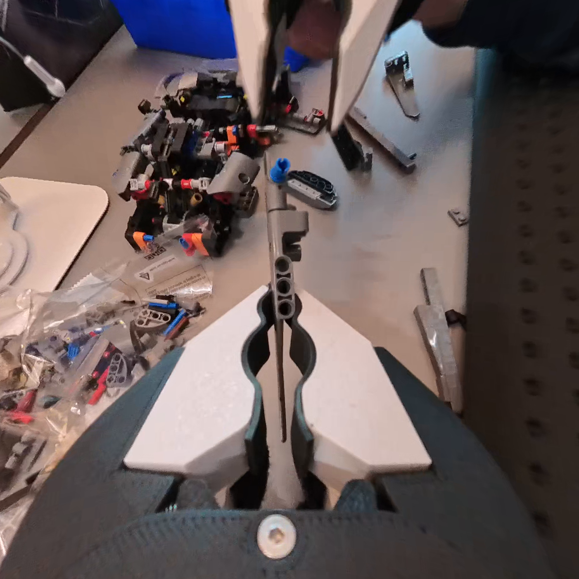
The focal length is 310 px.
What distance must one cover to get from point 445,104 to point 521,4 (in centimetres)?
8.9

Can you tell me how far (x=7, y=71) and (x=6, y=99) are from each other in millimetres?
37

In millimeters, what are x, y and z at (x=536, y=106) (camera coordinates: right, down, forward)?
(202, -146, 281)

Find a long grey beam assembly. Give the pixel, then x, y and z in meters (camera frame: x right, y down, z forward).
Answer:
(284, 229), at (-0.003, -0.022, 0.124)

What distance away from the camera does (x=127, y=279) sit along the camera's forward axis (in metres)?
0.253

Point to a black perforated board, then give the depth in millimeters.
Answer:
(560, 310), 190 millimeters

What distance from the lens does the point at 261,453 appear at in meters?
0.178

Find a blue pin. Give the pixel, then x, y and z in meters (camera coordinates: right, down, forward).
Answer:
[280,170], at (-0.004, -0.043, 0.123)

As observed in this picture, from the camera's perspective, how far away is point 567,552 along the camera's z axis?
5.16 inches

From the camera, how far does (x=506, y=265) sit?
209mm

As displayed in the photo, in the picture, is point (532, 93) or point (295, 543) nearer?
point (295, 543)

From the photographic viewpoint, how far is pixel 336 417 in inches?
2.78

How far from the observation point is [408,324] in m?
0.218

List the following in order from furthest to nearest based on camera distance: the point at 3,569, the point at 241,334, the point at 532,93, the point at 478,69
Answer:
the point at 478,69 > the point at 532,93 > the point at 241,334 > the point at 3,569

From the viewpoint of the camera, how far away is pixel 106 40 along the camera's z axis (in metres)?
0.500

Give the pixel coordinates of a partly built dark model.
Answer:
(189, 180)

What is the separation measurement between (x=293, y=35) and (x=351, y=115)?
0.132m

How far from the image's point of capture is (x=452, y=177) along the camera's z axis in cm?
28.3

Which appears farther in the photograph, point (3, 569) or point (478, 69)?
point (478, 69)

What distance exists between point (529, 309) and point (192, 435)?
0.208m

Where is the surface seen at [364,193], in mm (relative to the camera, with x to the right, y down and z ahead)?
(65, -80, 285)
